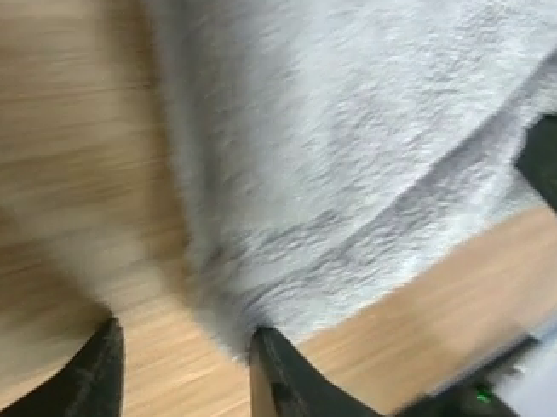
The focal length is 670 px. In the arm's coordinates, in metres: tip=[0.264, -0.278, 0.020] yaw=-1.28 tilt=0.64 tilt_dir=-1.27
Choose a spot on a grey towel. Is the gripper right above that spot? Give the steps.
Grey towel: at (372, 7)
Spot straight below the gripper: (161, 302)
Gap right in the picture ≈ 0.035 m
Gap up in the picture ≈ 0.069 m
Picture right, in the arm's axes = (cos(yaw), sin(yaw)) = (cos(-1.28), sin(-1.28)) = (0.287, -0.958)
Picture up, in the arm's axes = (-sin(yaw), cos(yaw)) = (0.958, 0.287)
Move = gap right · picture right + gap up · picture up = 0.035 · (0.287, -0.958) + 0.069 · (0.958, 0.287) = (0.076, -0.014) m
Target = tip + move = (0.264, -0.278) + (0.076, -0.014) = (0.340, -0.292) m
Distance to move = √(0.076² + (-0.014)²) = 0.077 m
Lined up (within 0.02 m)? 0.077 ≥ 0.02, so no
